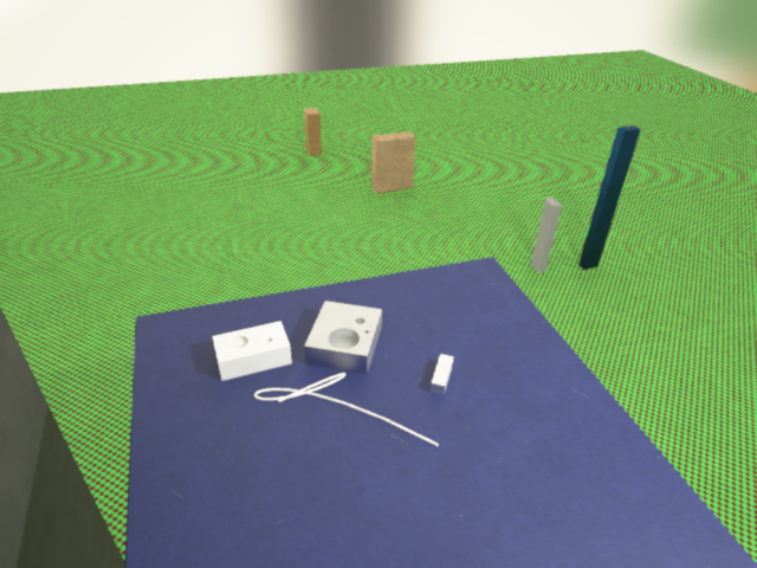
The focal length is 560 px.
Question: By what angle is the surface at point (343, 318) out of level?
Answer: Approximately 0 degrees

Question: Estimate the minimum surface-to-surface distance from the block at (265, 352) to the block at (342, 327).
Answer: Approximately 0.9 inches

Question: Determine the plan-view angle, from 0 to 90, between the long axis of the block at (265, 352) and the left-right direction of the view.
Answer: Approximately 21 degrees

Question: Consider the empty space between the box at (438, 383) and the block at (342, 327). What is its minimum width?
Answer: Approximately 3.9 inches

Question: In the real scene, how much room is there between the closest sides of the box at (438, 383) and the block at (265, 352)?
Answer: Approximately 8.6 inches

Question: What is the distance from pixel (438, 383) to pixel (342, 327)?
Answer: Approximately 7.0 inches

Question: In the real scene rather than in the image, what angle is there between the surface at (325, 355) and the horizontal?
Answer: Approximately 89 degrees

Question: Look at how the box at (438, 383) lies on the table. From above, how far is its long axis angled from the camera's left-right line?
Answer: Approximately 73 degrees

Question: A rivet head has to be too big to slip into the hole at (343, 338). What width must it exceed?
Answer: Approximately 1.9 inches

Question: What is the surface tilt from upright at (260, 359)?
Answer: Approximately 1 degree

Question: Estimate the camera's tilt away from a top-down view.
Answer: Approximately 53 degrees

